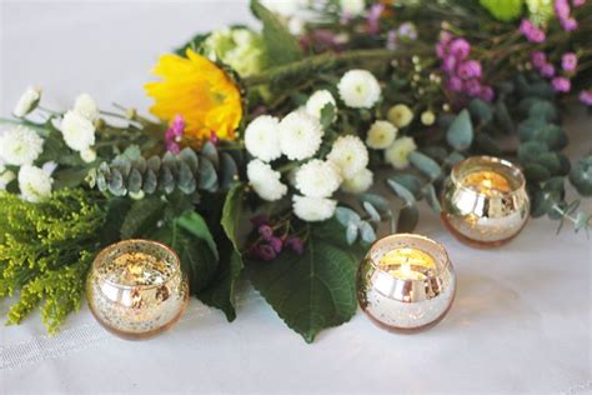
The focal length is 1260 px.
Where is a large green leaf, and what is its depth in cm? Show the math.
Pixel: (311, 281)
Endpoints: (277, 314), (360, 244)
Apparent size = sqrt((360 - 277)^2 + (314 - 244)^2) = 109 px
Physical size: about 8.2 cm
Distance from the camera = focal length * physical size / apparent size = 1260 * 8.2 / 109 = 94.8 cm
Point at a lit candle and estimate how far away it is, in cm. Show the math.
Pixel: (407, 264)
Endpoints: (380, 261), (435, 265)
Apparent size = sqrt((435 - 380)^2 + (265 - 261)^2) = 55 px
Physical size: about 4.0 cm
Distance from the camera = focal length * physical size / apparent size = 1260 * 4.0 / 55 = 91.6 cm
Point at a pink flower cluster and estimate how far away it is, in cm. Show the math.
Pixel: (461, 68)
Endpoints: (441, 35), (485, 100)
Apparent size = sqrt((485 - 441)^2 + (100 - 35)^2) = 78 px
Physical size: about 6.7 cm
Distance from the camera = focal length * physical size / apparent size = 1260 * 6.7 / 78 = 108.2 cm
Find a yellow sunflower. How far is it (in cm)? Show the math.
Pixel: (196, 96)
Endpoints: (156, 65), (235, 128)
Apparent size = sqrt((235 - 156)^2 + (128 - 65)^2) = 101 px
Physical size: about 8.1 cm
Distance from the camera = focal length * physical size / apparent size = 1260 * 8.1 / 101 = 101.0 cm
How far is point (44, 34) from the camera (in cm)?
133.2
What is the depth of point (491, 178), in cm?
100.2
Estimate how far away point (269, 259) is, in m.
0.98
